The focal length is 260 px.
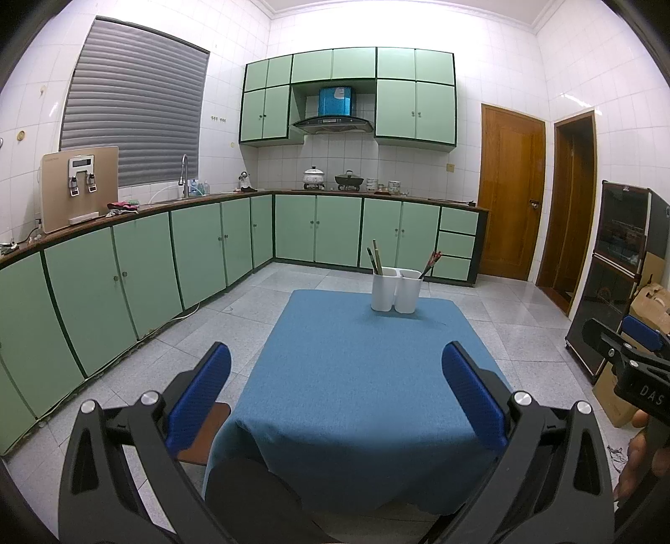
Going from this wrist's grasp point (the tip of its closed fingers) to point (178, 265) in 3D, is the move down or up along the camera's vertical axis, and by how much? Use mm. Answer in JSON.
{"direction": "up", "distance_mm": 91}

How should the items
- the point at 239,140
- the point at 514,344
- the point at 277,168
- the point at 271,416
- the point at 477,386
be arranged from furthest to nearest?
the point at 277,168 > the point at 239,140 > the point at 514,344 > the point at 271,416 > the point at 477,386

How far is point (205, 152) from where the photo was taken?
2.106 meters

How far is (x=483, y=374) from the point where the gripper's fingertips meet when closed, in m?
0.075

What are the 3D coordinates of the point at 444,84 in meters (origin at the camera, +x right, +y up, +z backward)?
(1.045, 1.842, -1.828)

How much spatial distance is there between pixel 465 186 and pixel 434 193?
0.376 metres

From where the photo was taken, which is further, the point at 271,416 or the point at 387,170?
the point at 387,170

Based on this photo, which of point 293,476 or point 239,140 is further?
point 239,140

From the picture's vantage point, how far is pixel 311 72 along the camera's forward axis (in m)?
2.092

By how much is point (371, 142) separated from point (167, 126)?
2132 mm

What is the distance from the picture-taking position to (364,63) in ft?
6.363

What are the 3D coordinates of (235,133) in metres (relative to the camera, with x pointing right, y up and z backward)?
(-1.148, 1.611, -2.467)

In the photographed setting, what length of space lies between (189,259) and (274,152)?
200.7 cm

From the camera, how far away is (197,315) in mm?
1633

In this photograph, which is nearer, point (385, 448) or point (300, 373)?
point (385, 448)

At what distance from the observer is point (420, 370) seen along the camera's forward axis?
1.770 ft

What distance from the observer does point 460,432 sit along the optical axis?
364 mm

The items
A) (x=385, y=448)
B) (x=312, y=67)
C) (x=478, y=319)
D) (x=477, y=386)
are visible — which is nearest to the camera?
(x=477, y=386)

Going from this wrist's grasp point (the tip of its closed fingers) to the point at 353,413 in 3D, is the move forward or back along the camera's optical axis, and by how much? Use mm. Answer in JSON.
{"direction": "forward", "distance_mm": 297}

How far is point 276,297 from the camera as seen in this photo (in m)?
2.003

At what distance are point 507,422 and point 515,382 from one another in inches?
58.40

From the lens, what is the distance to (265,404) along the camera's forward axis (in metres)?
0.433

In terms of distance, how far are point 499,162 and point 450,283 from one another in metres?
1.561

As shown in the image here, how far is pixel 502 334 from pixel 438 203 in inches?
50.91

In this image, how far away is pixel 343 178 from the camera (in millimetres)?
2535

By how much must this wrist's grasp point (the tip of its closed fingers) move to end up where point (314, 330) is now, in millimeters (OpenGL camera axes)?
(-59, -119, -557)

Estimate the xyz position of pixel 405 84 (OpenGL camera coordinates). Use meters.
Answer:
(0.674, 1.836, -1.932)
